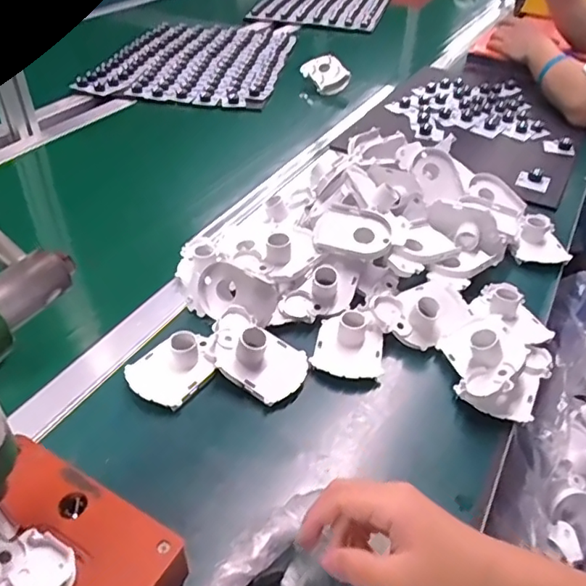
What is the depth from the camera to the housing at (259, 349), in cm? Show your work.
Edges: (213, 325), (299, 388)
Physical size across the view ≈ 10.3 cm
Size in the image = √((299 - 213)² + (388 - 325)²) = 107 px
Focal length ≈ 540 px
Distance from the camera = focal length × physical size / size in the image = 540 × 10.3 / 107 = 52.0 cm
